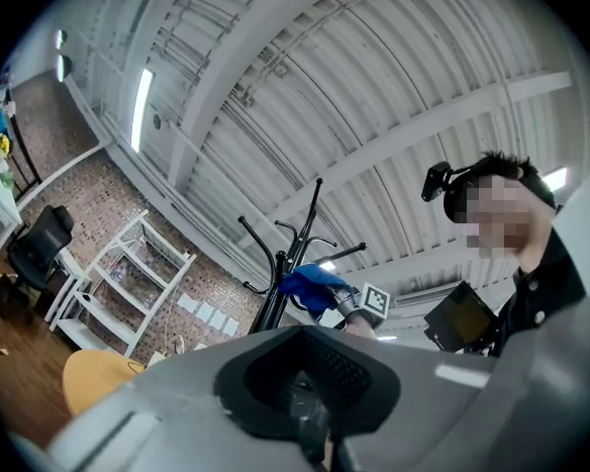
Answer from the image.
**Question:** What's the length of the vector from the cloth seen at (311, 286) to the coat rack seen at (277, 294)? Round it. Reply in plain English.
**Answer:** Just about 9 centimeters.

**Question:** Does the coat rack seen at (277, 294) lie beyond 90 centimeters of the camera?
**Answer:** no

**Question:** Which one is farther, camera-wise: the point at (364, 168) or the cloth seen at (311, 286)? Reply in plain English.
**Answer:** The point at (364, 168) is the more distant one.

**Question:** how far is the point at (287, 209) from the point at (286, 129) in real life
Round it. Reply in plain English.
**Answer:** Estimated: 95 centimeters.

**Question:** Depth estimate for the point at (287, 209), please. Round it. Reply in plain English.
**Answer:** Depth: 197 centimeters.

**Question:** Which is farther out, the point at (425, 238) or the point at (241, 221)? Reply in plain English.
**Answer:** The point at (425, 238).

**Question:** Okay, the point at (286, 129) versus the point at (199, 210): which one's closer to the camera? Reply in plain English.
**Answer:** Looks like the point at (286, 129).

